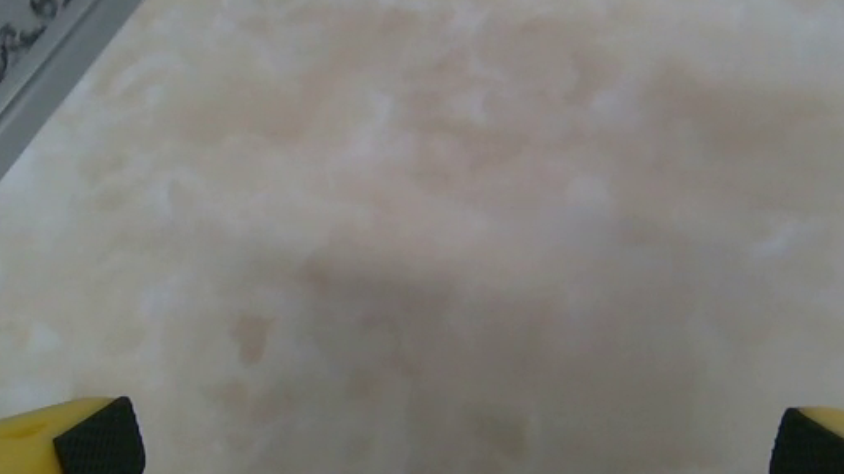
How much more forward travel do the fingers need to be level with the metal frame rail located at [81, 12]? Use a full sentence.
The approach-axis offset between the TCP and the metal frame rail located at [81, 12] is 9.8in.
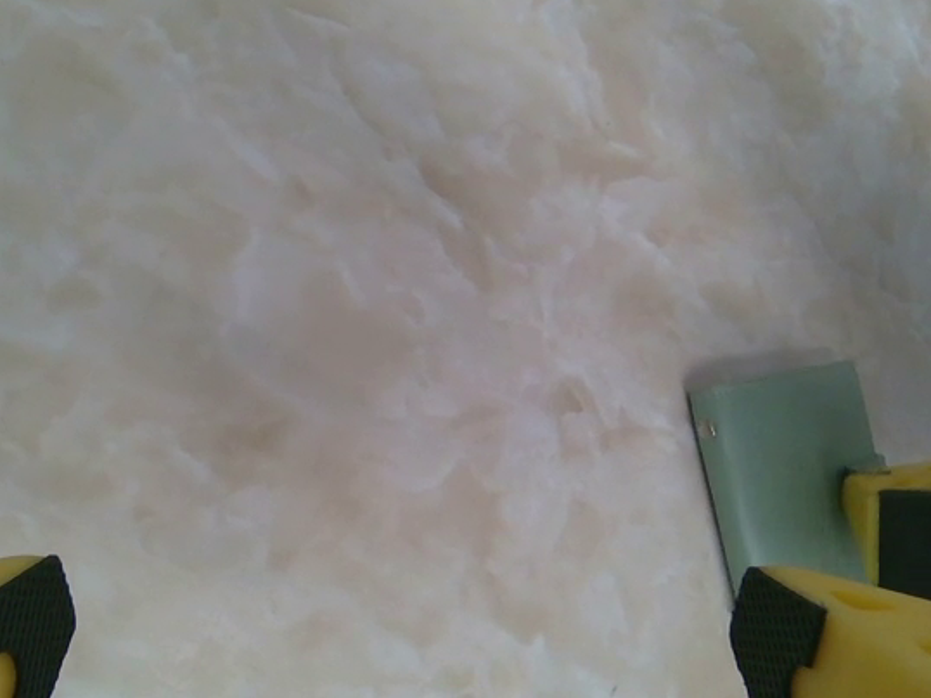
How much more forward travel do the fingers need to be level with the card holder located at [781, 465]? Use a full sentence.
The approach-axis offset between the TCP and the card holder located at [781, 465] is 5.6in.
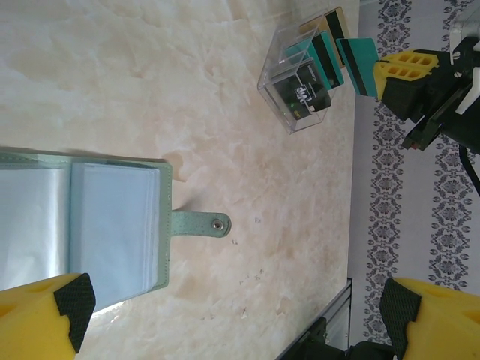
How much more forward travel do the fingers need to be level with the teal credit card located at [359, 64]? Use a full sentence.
The approach-axis offset between the TCP and the teal credit card located at [359, 64] is 12.5in.
